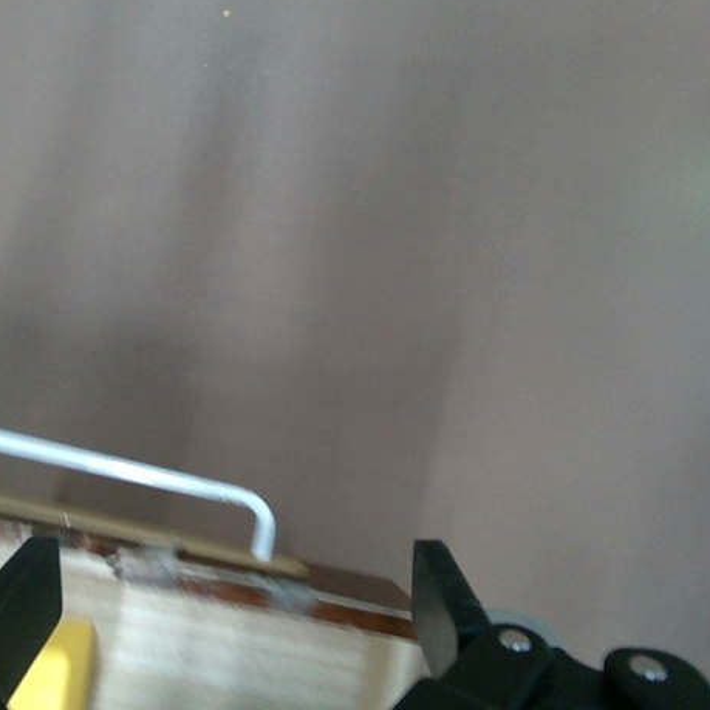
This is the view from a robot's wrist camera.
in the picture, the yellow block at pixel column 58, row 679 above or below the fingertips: below
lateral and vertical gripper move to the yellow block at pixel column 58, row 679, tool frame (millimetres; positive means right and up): -91, -103
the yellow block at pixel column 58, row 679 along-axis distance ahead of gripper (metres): 0.104
